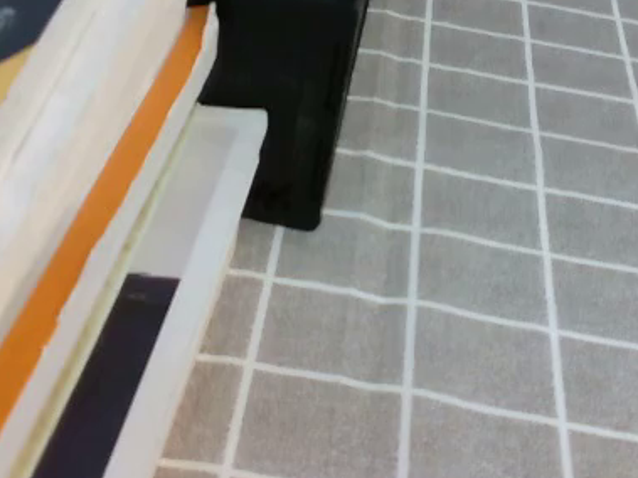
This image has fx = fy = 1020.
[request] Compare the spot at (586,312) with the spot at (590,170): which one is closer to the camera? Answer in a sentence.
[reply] Between the spot at (586,312) and the spot at (590,170), the one closer to the camera is the spot at (586,312).
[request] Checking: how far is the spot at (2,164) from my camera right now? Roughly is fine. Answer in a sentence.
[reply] The camera is separated from the spot at (2,164) by 20 cm.
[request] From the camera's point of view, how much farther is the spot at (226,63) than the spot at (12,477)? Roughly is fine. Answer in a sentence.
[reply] Behind the spot at (12,477), at a greater camera distance, sits the spot at (226,63), by 11 cm.
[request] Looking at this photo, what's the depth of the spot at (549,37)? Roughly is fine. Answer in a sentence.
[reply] The spot at (549,37) lies at roughly 50 cm from the camera.
